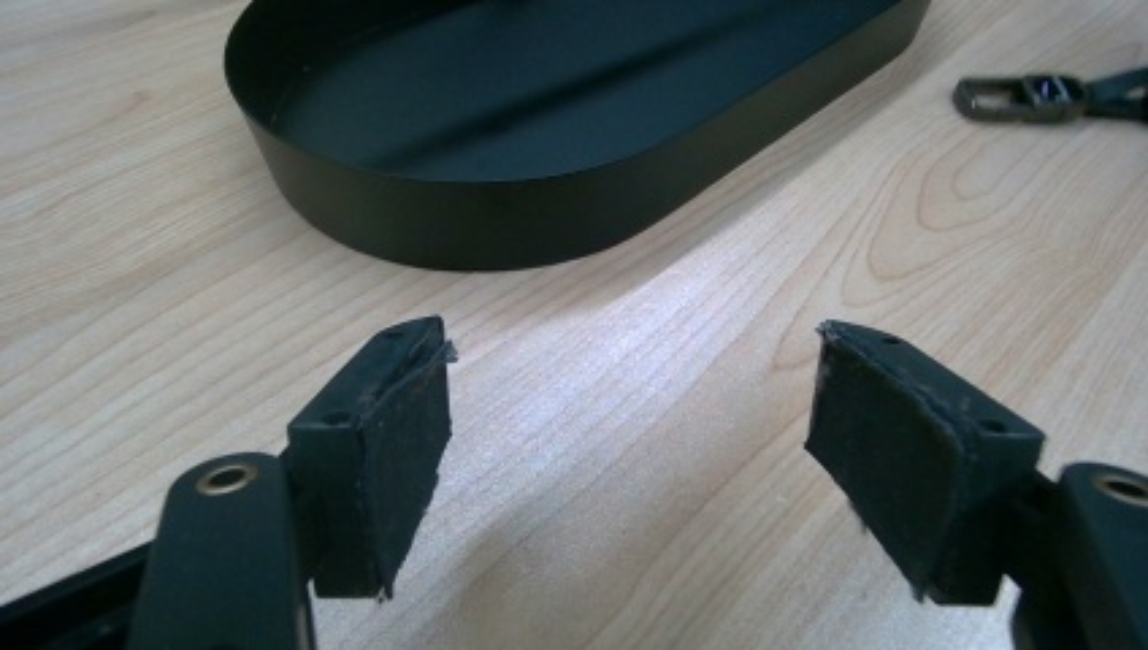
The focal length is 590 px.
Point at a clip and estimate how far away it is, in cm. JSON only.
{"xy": [1016, 96], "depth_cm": 21.1}
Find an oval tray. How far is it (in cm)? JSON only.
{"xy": [542, 204], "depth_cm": 14.4}
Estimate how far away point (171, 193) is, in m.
0.174
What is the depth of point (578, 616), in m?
0.108
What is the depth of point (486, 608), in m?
0.108
